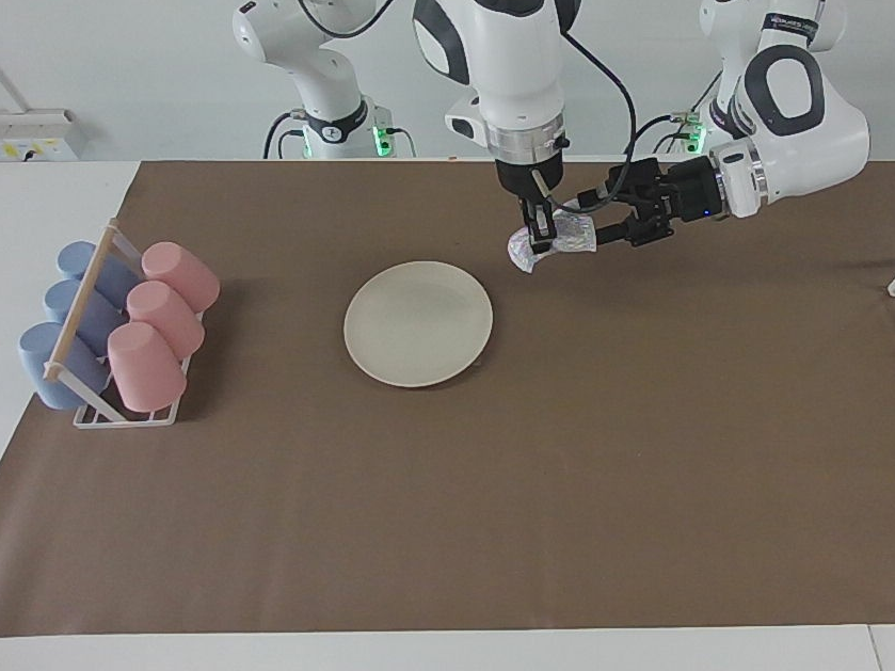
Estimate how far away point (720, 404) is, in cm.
96.2
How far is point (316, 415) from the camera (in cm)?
93.9
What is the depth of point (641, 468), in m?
0.902
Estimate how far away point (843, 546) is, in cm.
84.3
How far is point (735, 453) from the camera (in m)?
0.919
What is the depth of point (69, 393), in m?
0.841
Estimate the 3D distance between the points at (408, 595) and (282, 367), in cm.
38.6
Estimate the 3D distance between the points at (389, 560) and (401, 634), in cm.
8.7
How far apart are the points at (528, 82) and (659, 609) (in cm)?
63.1
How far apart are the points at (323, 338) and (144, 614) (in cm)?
41.2
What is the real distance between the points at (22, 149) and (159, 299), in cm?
144.2
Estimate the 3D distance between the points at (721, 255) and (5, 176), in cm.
129.6
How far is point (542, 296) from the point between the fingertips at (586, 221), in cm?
25.7
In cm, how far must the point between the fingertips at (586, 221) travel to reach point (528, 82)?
27.2
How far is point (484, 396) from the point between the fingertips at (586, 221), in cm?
30.9
